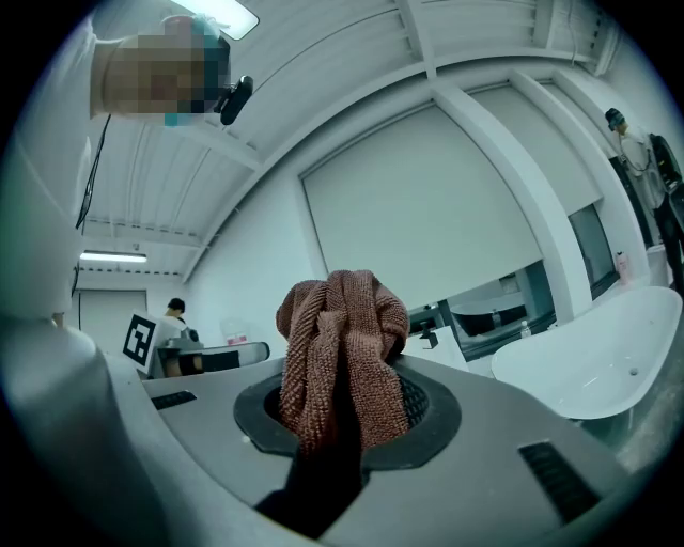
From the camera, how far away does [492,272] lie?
2.582ft

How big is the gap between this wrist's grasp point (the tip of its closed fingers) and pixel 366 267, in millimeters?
1078

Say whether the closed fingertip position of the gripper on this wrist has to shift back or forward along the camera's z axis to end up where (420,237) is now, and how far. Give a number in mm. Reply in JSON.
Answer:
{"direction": "forward", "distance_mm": 896}

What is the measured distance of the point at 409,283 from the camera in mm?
1018

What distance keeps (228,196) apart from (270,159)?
0.893 m

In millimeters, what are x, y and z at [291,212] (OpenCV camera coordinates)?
(-508, -549, 1379)

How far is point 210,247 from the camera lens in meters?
2.305

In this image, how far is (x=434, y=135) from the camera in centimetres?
95.7

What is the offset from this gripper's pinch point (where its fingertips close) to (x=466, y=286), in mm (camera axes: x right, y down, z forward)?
(732, 35, 749)

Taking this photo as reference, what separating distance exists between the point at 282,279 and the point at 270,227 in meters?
0.567

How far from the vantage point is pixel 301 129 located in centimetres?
113.5

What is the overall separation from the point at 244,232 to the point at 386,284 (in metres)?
1.748

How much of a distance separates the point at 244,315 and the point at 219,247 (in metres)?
1.254

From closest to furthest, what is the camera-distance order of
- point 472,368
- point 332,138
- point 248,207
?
point 472,368
point 332,138
point 248,207

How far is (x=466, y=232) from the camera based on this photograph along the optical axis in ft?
2.851

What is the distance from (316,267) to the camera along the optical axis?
1.281 m

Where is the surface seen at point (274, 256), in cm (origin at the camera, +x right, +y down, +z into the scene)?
(-68.4, -14.6, 143.9)

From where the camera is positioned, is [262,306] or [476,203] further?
[262,306]

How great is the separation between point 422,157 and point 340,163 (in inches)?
28.36

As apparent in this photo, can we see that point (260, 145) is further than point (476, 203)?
Yes

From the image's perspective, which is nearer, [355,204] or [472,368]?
[472,368]

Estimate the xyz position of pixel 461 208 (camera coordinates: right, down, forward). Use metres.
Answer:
(0.739, -0.413, 0.887)

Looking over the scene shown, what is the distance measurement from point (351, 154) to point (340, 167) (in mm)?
155

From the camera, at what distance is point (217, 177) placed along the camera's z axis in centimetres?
142.0

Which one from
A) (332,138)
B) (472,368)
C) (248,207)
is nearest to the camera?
(472,368)

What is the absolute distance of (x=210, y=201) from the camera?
5.473 ft

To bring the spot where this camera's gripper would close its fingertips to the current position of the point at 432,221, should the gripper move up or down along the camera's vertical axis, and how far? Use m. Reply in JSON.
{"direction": "up", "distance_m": 0.388}
